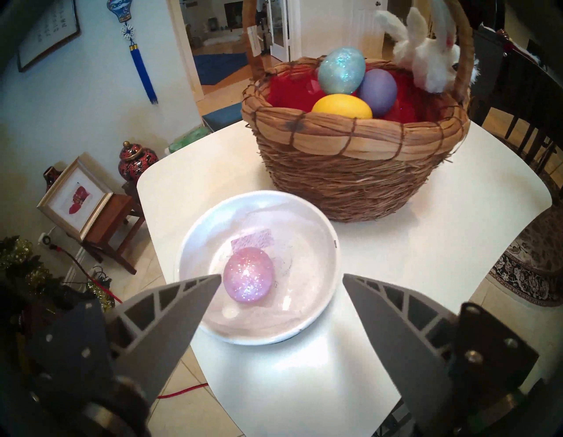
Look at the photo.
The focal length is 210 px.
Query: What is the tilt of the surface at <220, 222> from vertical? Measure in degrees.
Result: 14°
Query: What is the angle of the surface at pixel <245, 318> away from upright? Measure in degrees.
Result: 50°
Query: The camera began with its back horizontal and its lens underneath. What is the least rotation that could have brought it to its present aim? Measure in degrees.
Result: 38°
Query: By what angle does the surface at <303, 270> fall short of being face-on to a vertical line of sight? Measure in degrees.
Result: 5°
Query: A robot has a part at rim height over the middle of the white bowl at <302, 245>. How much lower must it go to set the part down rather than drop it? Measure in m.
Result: 0.040 metres
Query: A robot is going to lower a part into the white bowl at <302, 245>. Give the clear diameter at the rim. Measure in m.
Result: 0.128 metres
